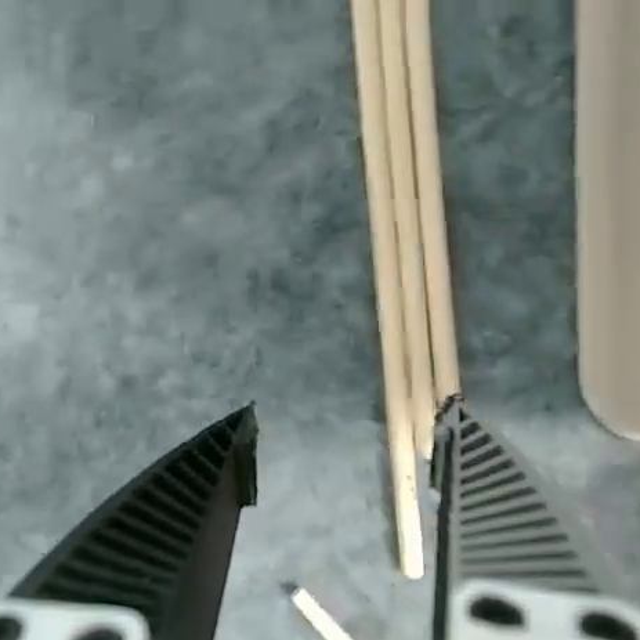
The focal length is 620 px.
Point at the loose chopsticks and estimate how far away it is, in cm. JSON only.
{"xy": [407, 275], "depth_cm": 15.0}
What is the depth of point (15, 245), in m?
0.16
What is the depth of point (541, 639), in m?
0.07
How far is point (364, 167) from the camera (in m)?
0.15
